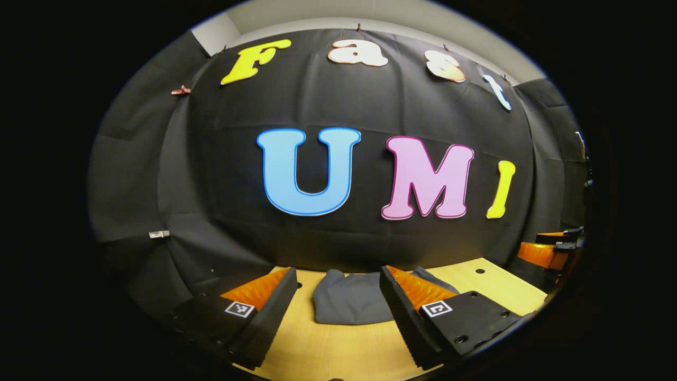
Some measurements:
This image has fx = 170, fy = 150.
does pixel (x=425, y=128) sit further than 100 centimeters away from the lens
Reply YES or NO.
NO
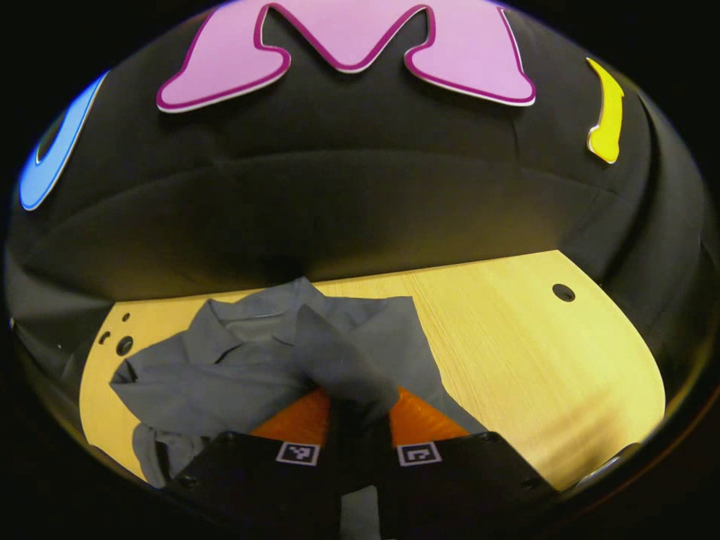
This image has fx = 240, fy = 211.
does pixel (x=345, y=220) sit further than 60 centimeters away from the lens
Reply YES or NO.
NO
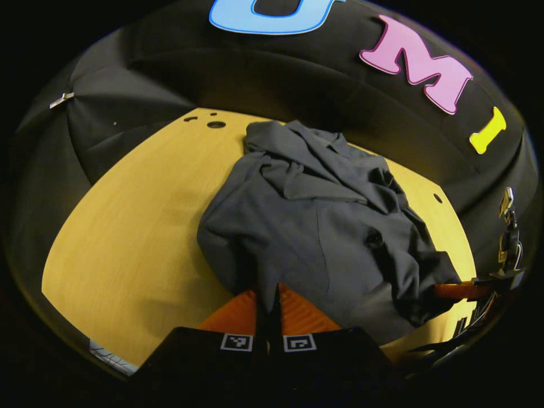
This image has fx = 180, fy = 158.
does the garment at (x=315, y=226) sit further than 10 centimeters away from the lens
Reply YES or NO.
YES
